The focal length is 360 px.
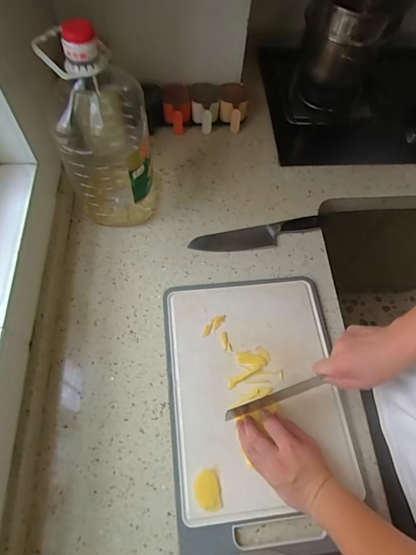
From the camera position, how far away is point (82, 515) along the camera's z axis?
1.708ft

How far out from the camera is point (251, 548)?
50.1 centimetres

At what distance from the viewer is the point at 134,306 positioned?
669 millimetres

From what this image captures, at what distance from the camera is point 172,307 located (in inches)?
26.04

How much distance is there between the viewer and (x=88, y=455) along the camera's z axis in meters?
0.556

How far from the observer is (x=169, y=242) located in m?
0.734

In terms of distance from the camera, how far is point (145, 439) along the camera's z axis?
57.0 cm

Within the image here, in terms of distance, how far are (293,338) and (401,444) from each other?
0.223 metres

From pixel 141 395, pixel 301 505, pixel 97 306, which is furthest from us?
pixel 97 306

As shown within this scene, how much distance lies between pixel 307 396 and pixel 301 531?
186 mm

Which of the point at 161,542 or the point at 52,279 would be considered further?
the point at 52,279

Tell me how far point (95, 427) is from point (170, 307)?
0.231m

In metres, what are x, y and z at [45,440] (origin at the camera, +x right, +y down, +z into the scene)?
(-0.253, 0.254, 0.563)

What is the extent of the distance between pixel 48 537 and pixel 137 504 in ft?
0.418

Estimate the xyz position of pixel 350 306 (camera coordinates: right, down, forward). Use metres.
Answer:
(0.637, 0.131, 1.613)

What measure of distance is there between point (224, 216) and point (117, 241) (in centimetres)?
22.8

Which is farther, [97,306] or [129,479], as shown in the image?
[97,306]

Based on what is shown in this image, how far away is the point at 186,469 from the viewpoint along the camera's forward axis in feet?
1.785

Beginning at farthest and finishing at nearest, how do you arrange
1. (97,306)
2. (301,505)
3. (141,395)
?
1. (97,306)
2. (141,395)
3. (301,505)

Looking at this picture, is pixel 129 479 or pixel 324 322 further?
pixel 324 322

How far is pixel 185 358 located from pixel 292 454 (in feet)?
0.726

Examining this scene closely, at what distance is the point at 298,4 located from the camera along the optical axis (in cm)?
96.0

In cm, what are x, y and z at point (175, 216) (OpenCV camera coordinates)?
(-6.9, -12.9, 76.8)
